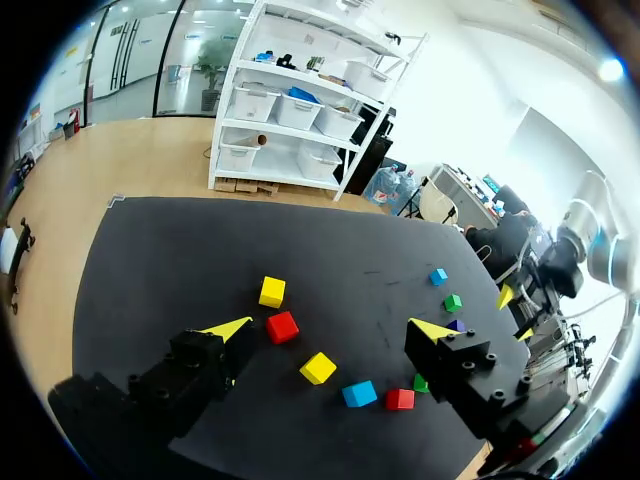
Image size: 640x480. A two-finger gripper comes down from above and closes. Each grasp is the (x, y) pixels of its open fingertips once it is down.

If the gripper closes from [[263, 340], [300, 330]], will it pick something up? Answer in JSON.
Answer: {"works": true}

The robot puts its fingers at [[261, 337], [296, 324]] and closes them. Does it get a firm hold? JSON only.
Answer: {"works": true}

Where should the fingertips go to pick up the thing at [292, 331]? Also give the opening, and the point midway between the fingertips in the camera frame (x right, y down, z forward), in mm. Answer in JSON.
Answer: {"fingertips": [[253, 328], [305, 330]], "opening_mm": 72, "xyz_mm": [-66, 113, 258]}

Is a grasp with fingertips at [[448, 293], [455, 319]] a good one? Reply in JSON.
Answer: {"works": true}

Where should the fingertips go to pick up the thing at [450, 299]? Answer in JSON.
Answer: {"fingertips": [[445, 293], [455, 317]]}

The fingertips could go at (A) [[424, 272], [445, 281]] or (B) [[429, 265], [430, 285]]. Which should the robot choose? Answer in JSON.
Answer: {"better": "A", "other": "slips"}

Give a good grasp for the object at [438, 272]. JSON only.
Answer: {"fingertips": [[429, 270], [442, 287]]}

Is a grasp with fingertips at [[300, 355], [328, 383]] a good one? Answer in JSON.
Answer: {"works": true}

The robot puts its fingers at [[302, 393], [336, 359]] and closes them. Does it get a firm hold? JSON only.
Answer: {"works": true}

